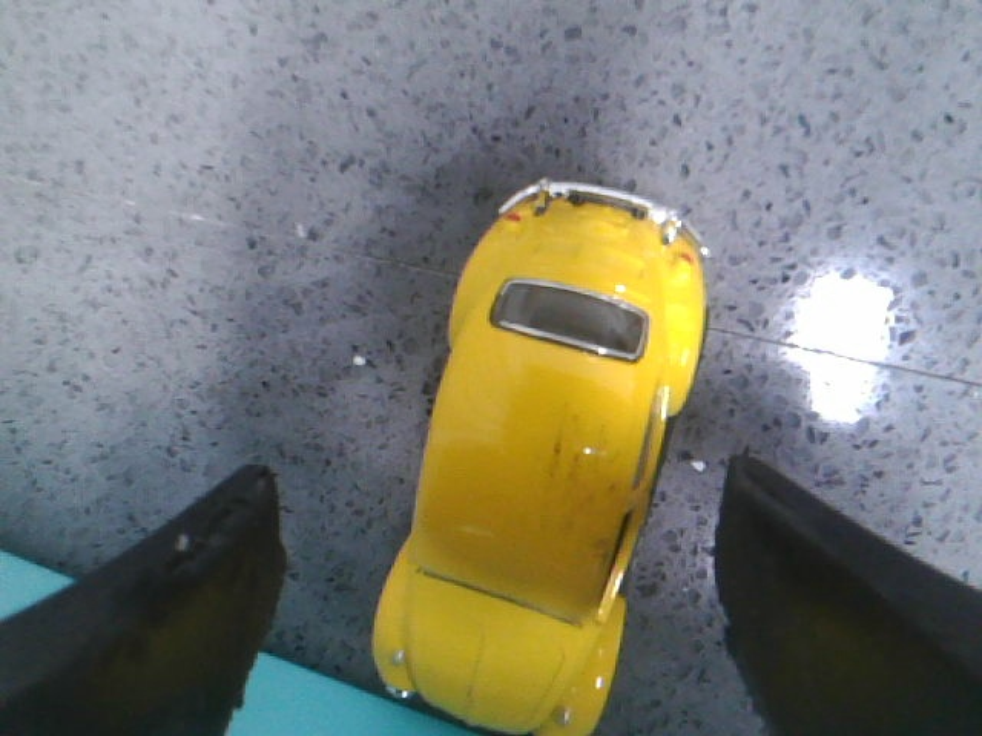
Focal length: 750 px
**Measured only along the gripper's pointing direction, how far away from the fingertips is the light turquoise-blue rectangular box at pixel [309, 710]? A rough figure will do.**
Approximately 2 centimeters.

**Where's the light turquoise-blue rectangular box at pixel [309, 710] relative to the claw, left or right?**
Left.

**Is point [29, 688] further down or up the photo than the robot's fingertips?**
Down.

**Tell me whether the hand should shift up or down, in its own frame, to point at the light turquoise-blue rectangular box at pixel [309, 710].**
Down.

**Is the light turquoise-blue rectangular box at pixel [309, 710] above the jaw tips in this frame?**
No.

